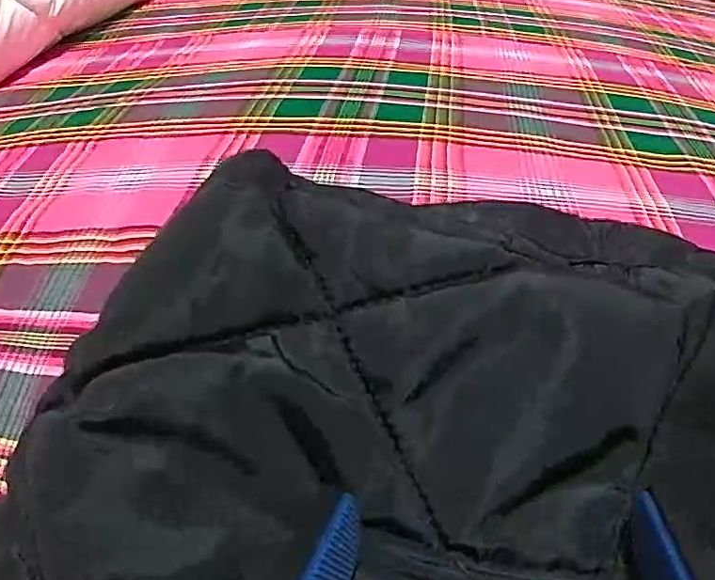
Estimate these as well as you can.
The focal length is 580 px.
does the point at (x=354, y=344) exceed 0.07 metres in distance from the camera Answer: Yes.
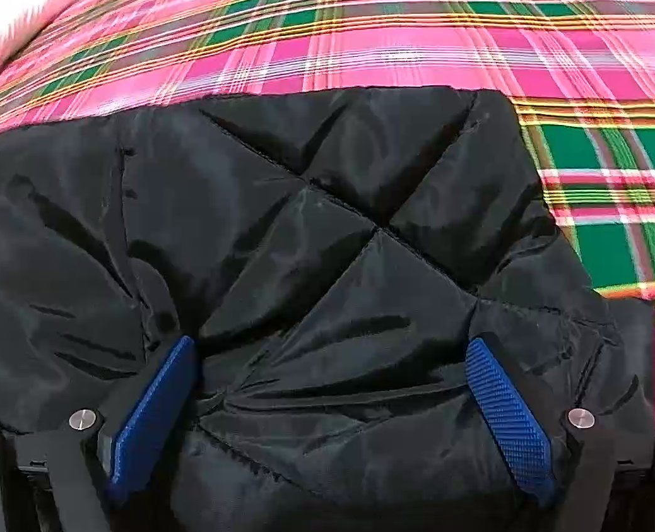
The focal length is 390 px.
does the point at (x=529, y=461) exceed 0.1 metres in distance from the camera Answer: No.
